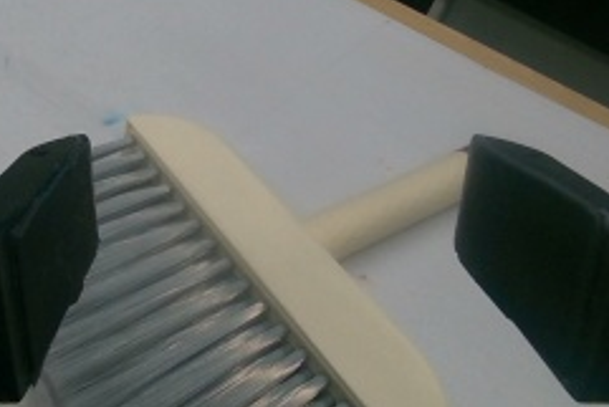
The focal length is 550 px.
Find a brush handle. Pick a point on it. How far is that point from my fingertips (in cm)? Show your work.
Where the fingertips would meet: at (277, 186), depth ~ 11.2 cm
Brush handle: at (385, 211), depth ~ 24.9 cm
Ahead = object depth - fingertip depth = 24.9 - 11.2 = 13.7 cm
Right of the fingertips ~ 6.0 cm
Down from the fingertips ~ 1.9 cm
Straight-line distance = sqrt(ahead**2 + right**2 + down**2) = sqrt(13.7**2 + 6.0**2 + 1.9**2) = 15.1 cm
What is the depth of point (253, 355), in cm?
17.7
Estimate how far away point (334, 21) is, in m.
0.402
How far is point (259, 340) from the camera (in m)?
0.181
